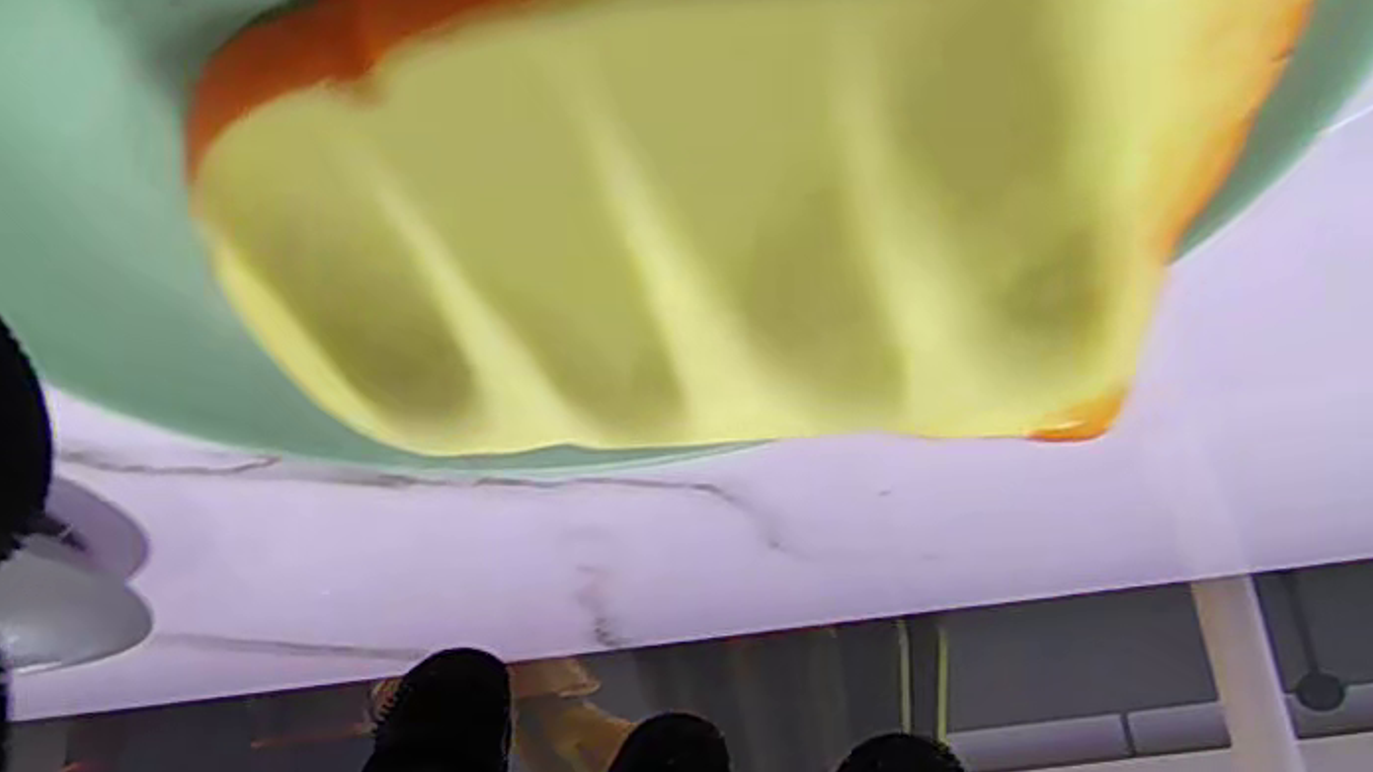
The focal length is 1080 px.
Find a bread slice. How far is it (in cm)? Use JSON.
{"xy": [739, 160], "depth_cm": 12.9}
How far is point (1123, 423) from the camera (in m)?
0.280
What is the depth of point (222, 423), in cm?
18.6
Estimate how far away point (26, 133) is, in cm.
13.0
